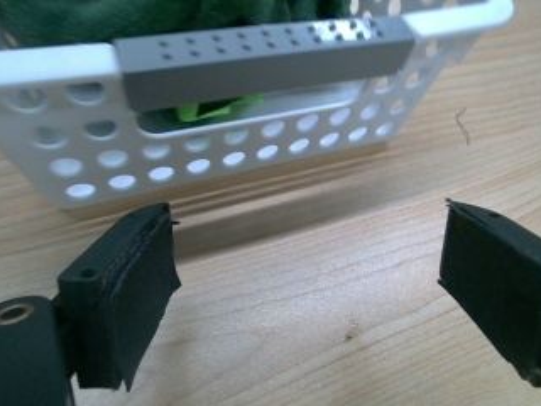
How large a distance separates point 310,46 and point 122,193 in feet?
0.289

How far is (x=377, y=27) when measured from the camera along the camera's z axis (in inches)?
4.00

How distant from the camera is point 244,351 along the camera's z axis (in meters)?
0.124

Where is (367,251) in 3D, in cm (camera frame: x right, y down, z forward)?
(4.0, 2.0, 15.0)

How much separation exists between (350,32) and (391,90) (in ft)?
0.156

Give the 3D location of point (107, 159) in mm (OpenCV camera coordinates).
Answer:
(-54, -14, 121)

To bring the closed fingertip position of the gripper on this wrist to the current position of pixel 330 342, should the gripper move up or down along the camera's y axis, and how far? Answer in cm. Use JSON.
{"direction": "down", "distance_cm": 4.2}

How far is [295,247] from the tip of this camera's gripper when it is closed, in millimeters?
35

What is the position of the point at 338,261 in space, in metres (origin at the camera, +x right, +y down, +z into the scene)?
(0.027, 0.023, 0.146)

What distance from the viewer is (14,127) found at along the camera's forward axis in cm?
9.5

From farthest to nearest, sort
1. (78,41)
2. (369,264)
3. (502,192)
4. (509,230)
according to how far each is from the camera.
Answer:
1. (502,192)
2. (369,264)
3. (78,41)
4. (509,230)

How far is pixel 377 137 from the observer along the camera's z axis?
0.170 m

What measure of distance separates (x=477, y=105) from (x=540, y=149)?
40 millimetres

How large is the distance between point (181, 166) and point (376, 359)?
0.098 m

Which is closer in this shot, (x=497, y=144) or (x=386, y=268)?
(x=386, y=268)

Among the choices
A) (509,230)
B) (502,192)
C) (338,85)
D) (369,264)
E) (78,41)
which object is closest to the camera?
(509,230)

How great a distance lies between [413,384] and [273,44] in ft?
0.387

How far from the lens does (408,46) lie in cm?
10.4

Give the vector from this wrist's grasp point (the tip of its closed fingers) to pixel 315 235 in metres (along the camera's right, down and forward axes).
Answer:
(0.009, 0.006, 0.037)

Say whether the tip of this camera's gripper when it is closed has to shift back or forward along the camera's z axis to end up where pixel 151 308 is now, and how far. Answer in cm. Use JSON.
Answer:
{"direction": "back", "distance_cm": 3.1}

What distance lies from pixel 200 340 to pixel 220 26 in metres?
0.111

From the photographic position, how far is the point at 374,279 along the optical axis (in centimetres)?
14.4

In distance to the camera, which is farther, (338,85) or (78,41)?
(338,85)

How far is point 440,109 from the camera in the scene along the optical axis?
0.202 meters

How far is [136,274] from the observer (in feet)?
0.245

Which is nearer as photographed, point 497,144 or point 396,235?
point 396,235

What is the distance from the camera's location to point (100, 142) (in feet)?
0.364
